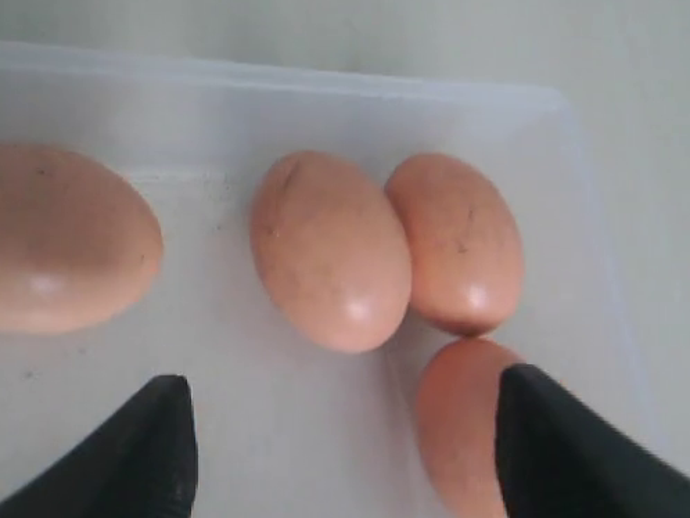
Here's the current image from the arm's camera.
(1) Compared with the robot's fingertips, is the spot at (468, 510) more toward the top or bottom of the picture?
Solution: bottom
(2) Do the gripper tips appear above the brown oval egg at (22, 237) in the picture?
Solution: no
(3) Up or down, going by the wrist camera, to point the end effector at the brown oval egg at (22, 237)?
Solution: up
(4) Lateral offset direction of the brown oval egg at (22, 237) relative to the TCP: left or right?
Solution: left
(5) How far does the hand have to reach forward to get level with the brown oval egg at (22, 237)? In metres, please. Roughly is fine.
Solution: 0.03m
